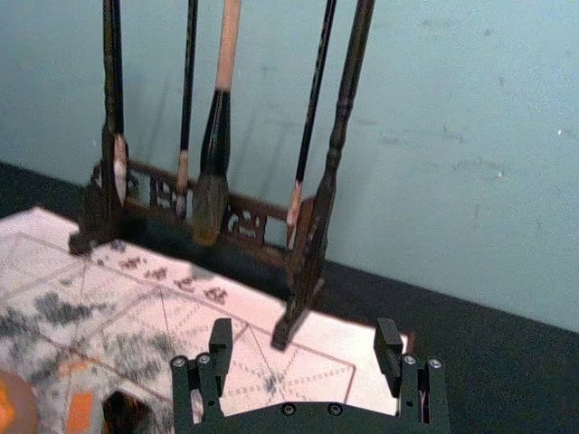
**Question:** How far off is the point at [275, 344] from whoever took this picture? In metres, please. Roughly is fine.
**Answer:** 0.30

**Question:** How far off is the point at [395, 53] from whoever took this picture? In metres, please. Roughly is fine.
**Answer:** 0.37

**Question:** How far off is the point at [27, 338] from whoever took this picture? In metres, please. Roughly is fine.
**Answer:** 0.27

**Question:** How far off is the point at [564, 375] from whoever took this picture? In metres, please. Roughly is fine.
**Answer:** 0.32

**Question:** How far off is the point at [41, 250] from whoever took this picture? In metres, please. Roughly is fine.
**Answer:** 0.39

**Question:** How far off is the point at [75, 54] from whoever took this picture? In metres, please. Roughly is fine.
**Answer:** 0.50

